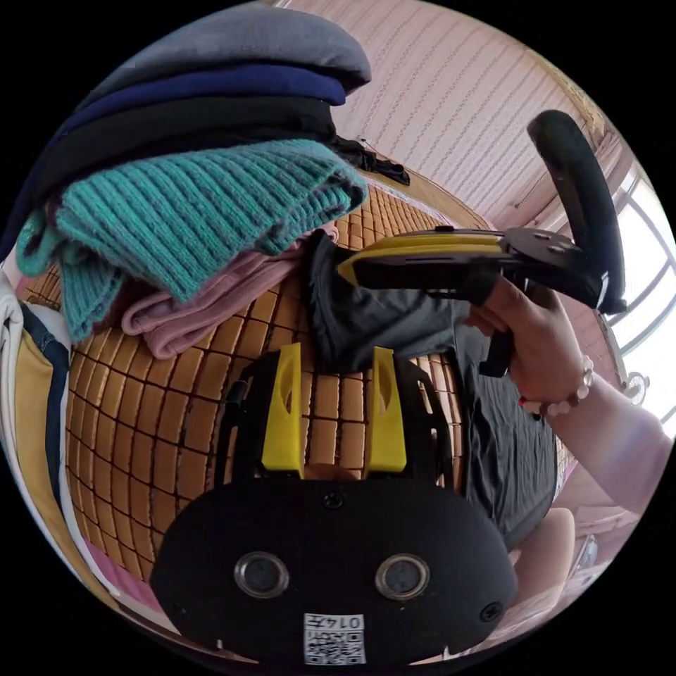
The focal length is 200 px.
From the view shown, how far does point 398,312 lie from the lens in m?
0.22

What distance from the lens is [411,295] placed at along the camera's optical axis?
24.2 cm

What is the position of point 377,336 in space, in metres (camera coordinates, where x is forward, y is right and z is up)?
(0.192, 0.035, 0.008)

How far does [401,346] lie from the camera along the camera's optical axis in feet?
0.65

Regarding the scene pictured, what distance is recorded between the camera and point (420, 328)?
0.22 m

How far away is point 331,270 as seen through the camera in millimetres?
207

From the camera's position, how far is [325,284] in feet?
0.65

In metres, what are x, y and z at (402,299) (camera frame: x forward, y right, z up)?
(0.230, 0.074, 0.055)

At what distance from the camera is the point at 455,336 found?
247 mm

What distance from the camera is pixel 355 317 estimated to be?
19.4 centimetres

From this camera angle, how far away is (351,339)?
0.18 m
